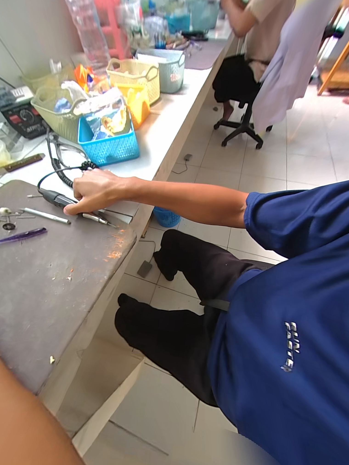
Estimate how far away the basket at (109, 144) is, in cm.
39.0
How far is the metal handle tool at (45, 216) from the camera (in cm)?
31.6
